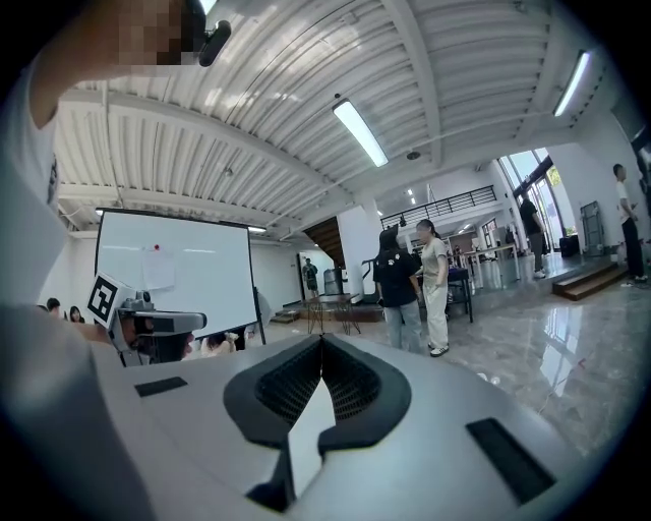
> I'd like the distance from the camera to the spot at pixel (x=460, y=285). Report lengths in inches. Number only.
104.9
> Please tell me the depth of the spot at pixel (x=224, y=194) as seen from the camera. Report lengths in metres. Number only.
2.504
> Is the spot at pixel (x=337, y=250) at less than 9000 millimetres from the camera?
yes
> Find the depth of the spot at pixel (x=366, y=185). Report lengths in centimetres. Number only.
314.6
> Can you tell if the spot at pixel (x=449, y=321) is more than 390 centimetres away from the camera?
no
